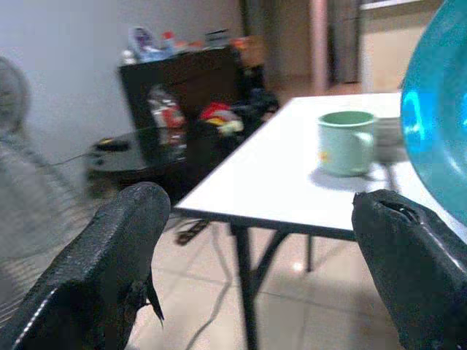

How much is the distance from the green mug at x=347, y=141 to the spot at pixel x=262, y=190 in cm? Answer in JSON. {"estimate_cm": 13.4}
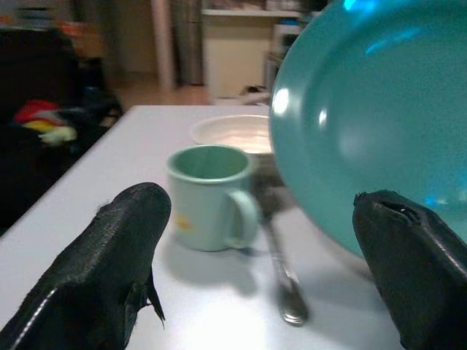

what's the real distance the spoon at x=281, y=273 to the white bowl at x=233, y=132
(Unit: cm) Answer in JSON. {"estimate_cm": 27.0}
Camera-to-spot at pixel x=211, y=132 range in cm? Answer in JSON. {"estimate_cm": 46.0}
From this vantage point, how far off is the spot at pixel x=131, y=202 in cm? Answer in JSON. {"estimate_cm": 7.8}
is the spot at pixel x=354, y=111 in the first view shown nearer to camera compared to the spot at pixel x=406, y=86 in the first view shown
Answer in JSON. {"estimate": false}
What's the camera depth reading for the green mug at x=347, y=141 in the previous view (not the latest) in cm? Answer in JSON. {"estimate_cm": 38.7}
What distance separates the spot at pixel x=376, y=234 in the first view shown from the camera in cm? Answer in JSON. {"estimate_cm": 8.3}
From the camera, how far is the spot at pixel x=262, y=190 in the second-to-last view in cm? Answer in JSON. {"estimate_cm": 43.5}
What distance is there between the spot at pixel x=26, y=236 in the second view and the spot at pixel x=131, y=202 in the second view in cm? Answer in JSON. {"estimate_cm": 30.1}
